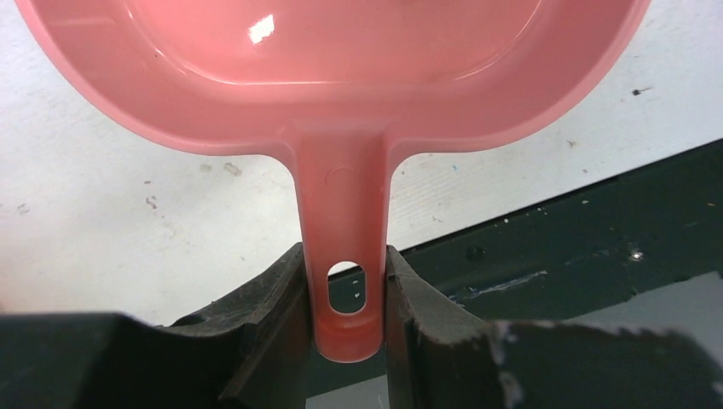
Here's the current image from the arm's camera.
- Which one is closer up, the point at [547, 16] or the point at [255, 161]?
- the point at [547, 16]
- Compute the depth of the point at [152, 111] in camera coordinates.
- 9.9 cm
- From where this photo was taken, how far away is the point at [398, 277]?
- 10.3 cm
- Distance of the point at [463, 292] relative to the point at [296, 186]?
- 23.7 cm
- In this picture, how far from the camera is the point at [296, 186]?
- 10.7 cm
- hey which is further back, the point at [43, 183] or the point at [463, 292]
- the point at [463, 292]
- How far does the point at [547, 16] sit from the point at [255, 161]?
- 17.8 cm
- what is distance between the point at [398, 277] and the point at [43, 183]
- 25.1 cm
